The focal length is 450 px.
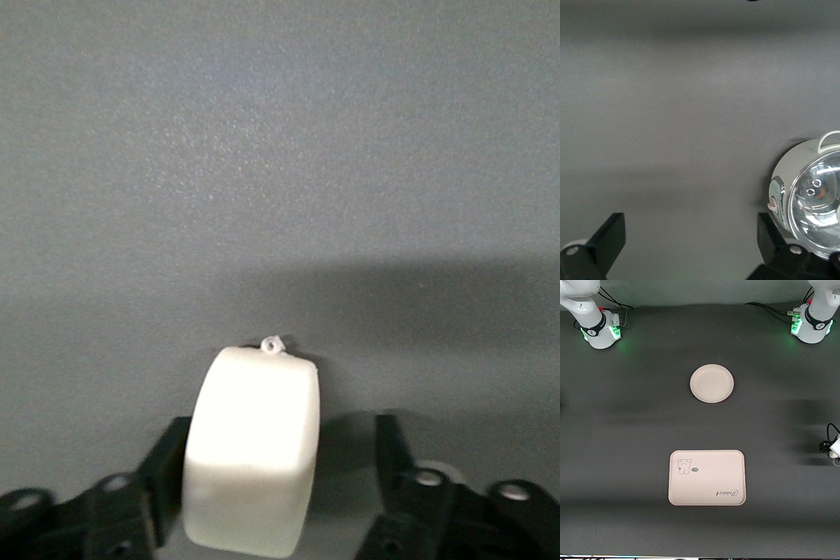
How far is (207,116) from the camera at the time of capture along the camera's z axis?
0.496ft

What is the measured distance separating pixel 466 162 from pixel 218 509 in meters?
0.127

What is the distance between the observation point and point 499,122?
13.8cm

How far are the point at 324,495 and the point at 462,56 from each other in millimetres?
155

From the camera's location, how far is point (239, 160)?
15.1 centimetres

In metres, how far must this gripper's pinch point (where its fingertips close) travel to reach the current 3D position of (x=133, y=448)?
0.057

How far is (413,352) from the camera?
150 millimetres

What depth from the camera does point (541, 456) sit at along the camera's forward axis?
0.148m

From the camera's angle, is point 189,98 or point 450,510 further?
point 189,98

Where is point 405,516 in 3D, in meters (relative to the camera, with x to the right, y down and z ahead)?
(0.026, 0.049, 0.091)

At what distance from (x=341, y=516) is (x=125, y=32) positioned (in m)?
0.182

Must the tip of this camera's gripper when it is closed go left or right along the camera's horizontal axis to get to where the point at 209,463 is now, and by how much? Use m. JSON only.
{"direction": "left", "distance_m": 0.022}

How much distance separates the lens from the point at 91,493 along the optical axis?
4.54 inches

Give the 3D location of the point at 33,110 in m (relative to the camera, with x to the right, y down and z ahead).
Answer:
(-0.083, -0.058, 0.160)

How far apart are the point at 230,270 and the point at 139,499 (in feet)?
0.244

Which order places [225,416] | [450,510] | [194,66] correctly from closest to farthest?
[450,510], [225,416], [194,66]

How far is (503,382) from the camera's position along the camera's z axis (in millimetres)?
146

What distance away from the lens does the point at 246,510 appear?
4.86 inches

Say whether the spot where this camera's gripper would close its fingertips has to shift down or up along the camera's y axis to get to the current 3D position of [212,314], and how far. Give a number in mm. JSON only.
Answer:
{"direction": "up", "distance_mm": 52}

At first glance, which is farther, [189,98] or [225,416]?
[189,98]

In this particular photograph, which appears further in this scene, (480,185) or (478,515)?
(480,185)

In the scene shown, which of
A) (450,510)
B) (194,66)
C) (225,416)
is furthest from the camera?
(194,66)

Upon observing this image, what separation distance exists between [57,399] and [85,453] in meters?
0.023

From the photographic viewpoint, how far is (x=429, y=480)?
0.109 m

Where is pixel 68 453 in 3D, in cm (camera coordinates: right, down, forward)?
(-7.9, 6.5, 17.4)

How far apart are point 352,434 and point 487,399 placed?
48 millimetres

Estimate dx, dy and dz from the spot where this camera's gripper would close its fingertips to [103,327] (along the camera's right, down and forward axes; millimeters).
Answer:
(-65, -47, 2)
